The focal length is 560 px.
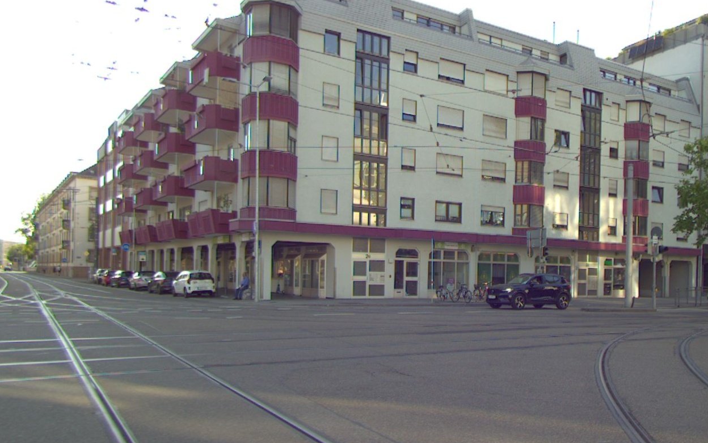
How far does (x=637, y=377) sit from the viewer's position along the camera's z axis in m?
7.50

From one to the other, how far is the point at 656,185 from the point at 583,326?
3399 centimetres

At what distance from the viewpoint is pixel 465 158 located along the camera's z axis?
3478cm

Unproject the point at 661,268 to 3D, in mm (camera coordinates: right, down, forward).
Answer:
(24718, 3536, 42290)

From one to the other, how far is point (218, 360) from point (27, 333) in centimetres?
582

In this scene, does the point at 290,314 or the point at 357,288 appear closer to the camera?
the point at 290,314

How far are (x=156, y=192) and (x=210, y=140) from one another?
23.4 feet

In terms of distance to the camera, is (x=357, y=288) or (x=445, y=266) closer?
(x=357, y=288)

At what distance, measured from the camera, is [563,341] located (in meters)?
11.5

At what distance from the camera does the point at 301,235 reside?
30177mm

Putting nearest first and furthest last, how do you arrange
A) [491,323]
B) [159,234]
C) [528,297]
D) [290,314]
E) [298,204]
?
[491,323], [290,314], [528,297], [298,204], [159,234]

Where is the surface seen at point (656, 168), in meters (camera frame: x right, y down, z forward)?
(24.06, -4.17, 42.50)

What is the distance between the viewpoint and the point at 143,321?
15.3m

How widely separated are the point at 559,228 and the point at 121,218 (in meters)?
44.7

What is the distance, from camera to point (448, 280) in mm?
34097

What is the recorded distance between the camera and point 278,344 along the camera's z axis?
1106 cm

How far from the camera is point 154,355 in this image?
9673mm

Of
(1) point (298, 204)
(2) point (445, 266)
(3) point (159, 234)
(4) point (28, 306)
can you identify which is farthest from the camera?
(3) point (159, 234)

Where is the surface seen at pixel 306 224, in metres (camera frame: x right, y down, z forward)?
(-2.41, 0.19, 29.28)

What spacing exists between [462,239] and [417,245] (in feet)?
10.6

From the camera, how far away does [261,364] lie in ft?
28.8

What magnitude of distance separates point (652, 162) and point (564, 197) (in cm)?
1020

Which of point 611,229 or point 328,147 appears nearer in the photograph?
point 328,147
